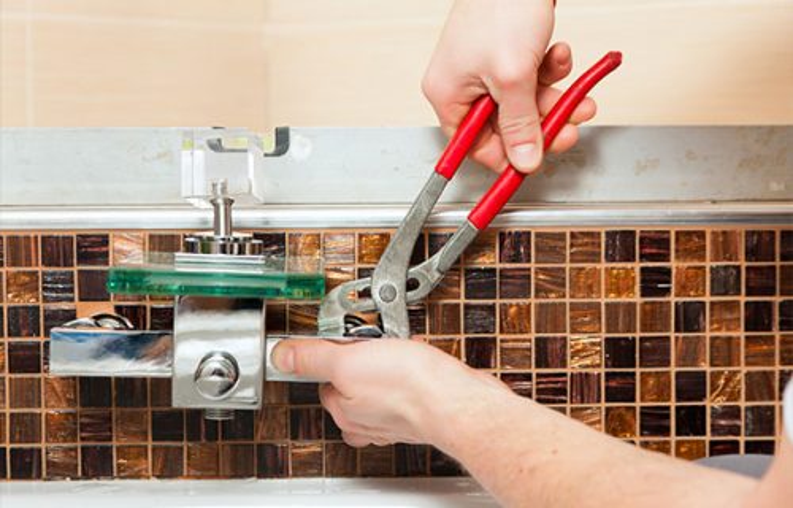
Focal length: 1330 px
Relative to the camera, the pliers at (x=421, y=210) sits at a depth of 32.6 inches.
